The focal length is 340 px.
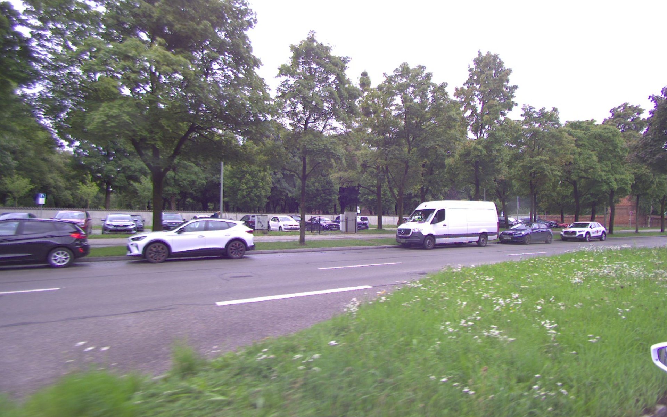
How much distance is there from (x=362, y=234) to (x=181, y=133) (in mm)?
12693

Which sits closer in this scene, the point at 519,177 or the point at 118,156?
the point at 519,177

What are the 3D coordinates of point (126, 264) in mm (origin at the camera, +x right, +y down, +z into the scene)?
(-6473, 1603, 10557)

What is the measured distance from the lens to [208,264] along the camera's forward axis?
10513mm

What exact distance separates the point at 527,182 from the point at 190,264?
2763cm

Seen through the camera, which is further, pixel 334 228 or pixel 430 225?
pixel 334 228

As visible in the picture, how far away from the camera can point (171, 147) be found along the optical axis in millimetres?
16575

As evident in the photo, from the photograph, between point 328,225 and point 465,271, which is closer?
point 465,271

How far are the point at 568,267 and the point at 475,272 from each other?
2188 mm

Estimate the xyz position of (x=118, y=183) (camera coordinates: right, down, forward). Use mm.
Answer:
(-27904, -3402, 43830)

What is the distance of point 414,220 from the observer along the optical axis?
18466mm

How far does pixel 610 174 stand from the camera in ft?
98.7

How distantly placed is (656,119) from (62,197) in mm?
97827

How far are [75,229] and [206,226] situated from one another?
3945 mm

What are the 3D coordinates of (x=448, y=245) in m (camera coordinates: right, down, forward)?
(6.01, 1.79, 18.25)

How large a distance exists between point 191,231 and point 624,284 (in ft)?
38.9

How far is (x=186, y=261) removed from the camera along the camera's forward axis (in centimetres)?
1130

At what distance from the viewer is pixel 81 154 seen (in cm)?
4465

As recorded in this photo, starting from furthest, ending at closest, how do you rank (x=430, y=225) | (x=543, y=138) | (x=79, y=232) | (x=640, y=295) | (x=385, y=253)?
(x=543, y=138) > (x=430, y=225) > (x=385, y=253) > (x=79, y=232) > (x=640, y=295)

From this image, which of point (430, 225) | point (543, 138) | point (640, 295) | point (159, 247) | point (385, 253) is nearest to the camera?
point (640, 295)

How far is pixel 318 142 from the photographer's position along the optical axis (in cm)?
1557

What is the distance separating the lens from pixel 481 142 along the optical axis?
75.1 ft

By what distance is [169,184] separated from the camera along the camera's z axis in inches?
2118
